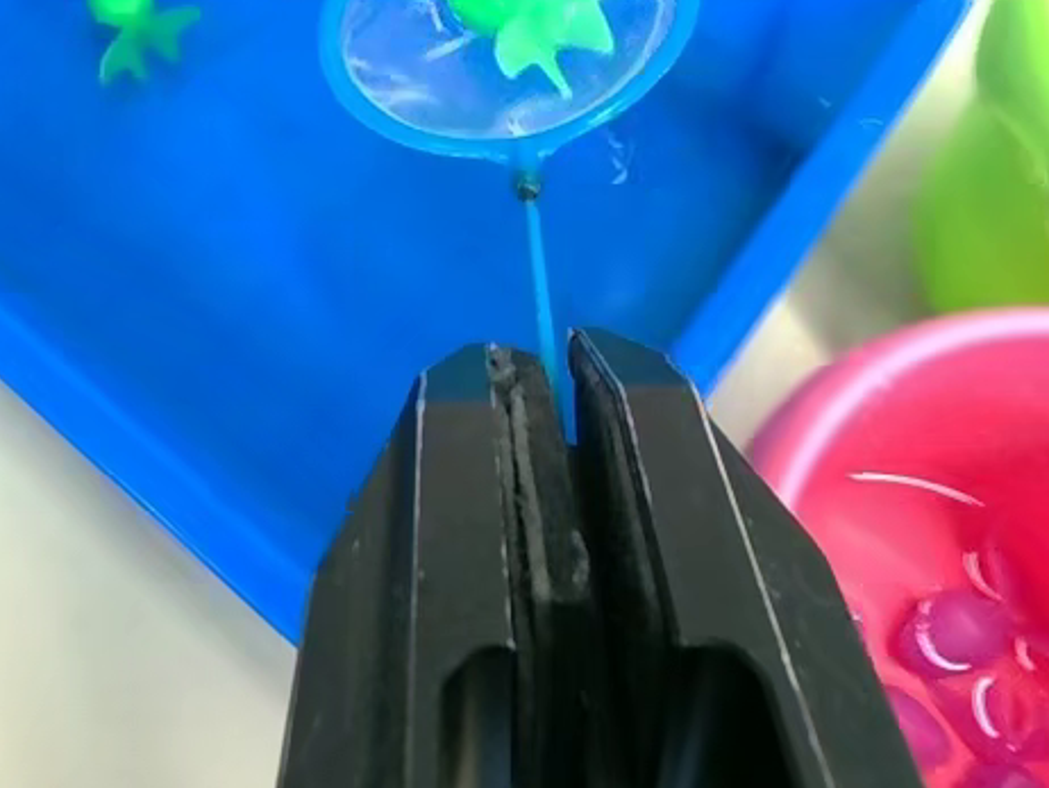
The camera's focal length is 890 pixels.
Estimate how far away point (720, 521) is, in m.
0.062
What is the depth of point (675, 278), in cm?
22.9
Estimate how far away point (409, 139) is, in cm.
17.4
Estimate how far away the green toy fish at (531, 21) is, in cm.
18.0
